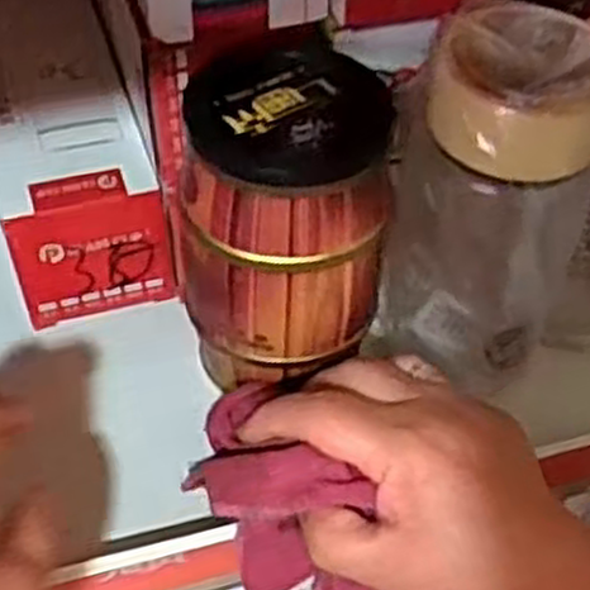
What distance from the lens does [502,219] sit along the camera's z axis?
365 millimetres

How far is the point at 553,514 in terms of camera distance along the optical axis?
0.344 metres

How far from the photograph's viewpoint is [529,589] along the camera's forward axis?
1.076ft

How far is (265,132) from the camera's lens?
355mm

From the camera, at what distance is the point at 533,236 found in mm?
373

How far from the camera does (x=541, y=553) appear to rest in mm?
331

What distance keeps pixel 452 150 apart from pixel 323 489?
129mm

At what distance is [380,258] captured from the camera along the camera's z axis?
38.8 cm

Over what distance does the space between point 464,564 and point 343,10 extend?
21.2 cm

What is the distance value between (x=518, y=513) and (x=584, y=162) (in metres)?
0.128

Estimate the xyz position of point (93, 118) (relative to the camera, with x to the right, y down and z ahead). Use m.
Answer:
(-0.091, -0.079, 0.459)

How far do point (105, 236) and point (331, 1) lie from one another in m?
0.139

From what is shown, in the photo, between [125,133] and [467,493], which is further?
[125,133]

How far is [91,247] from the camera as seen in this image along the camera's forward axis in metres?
0.441

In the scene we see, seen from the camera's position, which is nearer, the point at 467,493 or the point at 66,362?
the point at 467,493

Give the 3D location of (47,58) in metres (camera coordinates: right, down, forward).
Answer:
(-0.120, -0.113, 0.498)

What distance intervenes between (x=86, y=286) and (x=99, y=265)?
0.013 m

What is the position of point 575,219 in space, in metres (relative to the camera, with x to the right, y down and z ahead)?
(0.109, -0.029, 0.383)

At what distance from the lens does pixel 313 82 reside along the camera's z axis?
0.375 m

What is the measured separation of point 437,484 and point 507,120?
12.5 centimetres
